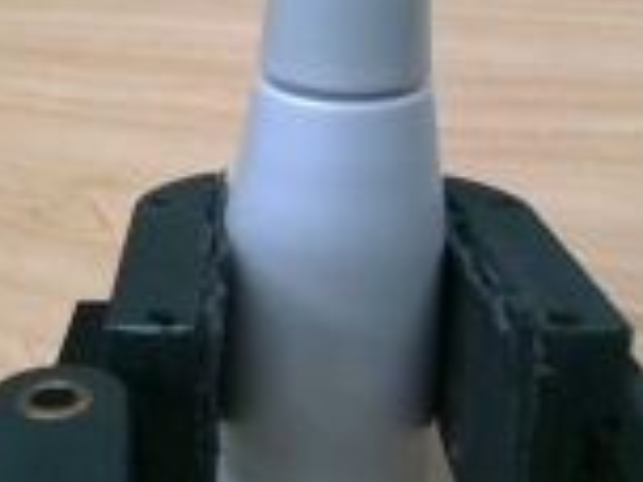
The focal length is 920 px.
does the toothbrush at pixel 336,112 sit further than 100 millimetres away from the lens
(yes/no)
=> No
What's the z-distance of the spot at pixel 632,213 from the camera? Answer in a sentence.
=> The spot at pixel 632,213 sits about 275 millimetres away.
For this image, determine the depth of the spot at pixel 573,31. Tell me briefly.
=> 335 millimetres, roughly.
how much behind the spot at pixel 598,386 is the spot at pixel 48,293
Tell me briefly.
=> Something like 211 millimetres.
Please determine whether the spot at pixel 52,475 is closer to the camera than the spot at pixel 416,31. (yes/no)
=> Yes
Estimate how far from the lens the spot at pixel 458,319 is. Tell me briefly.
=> About 93 millimetres from the camera.
